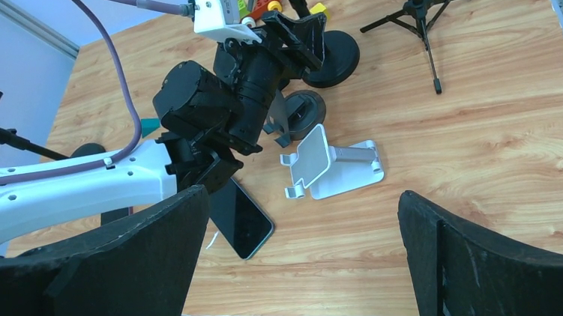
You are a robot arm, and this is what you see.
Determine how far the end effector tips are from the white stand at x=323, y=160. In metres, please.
0.242

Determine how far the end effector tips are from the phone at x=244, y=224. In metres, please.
0.374

